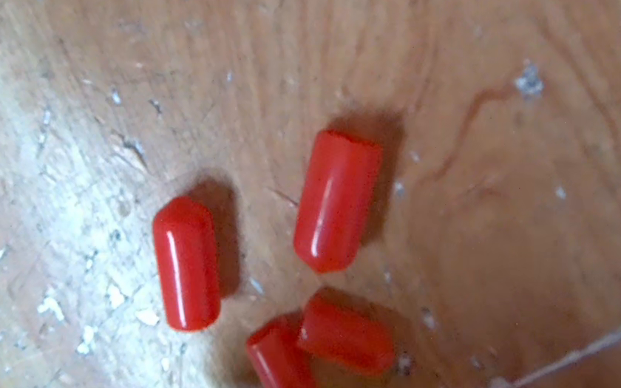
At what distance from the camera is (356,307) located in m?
0.103

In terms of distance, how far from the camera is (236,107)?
95 mm

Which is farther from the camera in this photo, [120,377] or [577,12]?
[120,377]

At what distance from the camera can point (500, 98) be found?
0.092 meters

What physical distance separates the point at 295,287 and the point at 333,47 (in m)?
0.045

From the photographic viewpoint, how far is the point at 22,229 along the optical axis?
10.5 centimetres

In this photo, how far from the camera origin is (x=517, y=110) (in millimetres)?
92

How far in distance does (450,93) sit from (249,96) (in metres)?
0.036

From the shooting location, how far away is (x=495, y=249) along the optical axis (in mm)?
98

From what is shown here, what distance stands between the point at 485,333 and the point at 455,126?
38 mm

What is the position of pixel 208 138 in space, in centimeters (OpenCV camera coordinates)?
(-2.1, -1.0, 9.7)

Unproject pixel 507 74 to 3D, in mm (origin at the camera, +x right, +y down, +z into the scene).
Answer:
(33, -20, 91)

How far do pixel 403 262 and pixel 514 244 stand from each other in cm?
2.0

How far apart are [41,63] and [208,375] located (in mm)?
72

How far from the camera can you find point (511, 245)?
9.8 cm

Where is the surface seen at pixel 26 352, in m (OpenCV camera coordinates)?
(-0.068, 0.035, 0.112)

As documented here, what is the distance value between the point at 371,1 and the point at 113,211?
65mm

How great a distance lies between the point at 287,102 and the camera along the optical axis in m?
0.094

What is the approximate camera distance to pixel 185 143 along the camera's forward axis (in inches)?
3.83
